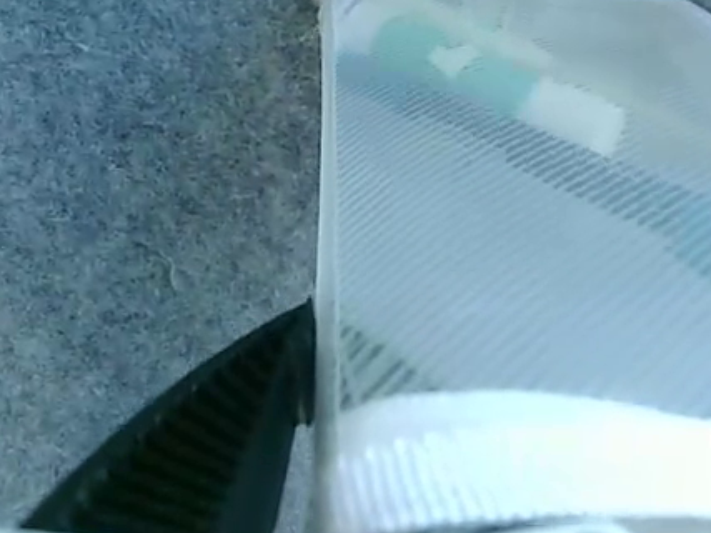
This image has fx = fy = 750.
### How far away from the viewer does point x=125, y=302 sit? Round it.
The depth is 26 cm.

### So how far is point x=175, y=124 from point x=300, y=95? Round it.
It's about 4 cm.

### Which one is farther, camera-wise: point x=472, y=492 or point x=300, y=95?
I think point x=300, y=95.

